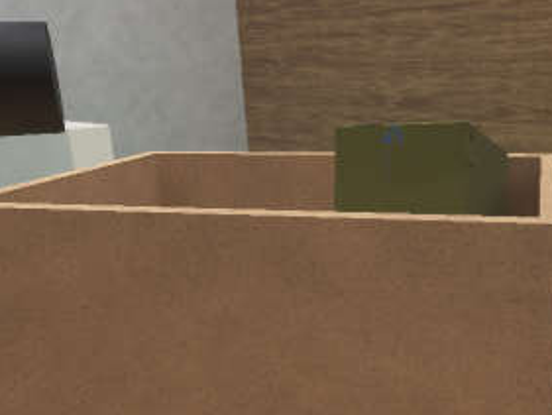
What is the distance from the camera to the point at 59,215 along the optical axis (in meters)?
0.33

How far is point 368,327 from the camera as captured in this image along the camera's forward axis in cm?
28.8

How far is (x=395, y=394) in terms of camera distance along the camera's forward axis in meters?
0.29

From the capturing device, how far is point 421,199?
0.33 meters

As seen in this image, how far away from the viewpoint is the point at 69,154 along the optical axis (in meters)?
2.19

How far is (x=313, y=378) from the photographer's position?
0.996ft
